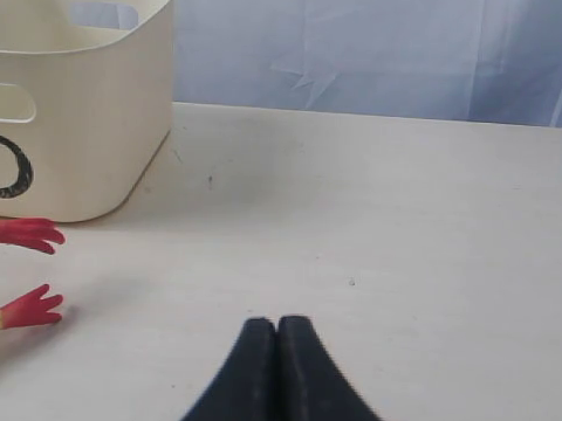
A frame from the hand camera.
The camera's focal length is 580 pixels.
* **pixel (249, 252) compared to pixel (96, 368), nearer:** Pixel (96, 368).
* **pixel (344, 28) compared to pixel (486, 242), nearer:** Pixel (486, 242).
* **pixel (364, 81) compared to pixel (59, 114), nearer:** Pixel (59, 114).
* **pixel (429, 199) depth value:** 21.1 in.
